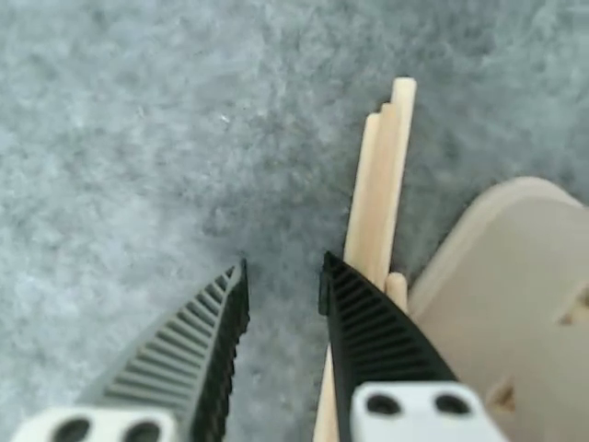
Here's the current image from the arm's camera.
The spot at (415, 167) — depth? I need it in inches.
About 4.9 in.
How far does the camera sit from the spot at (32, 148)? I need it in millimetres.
About 113 mm.
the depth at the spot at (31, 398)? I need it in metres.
About 0.135 m.
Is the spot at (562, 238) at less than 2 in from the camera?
No.
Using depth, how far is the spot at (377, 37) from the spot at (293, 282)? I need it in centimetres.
About 7.4 cm.
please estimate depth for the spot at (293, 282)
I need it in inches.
About 5.1 in.
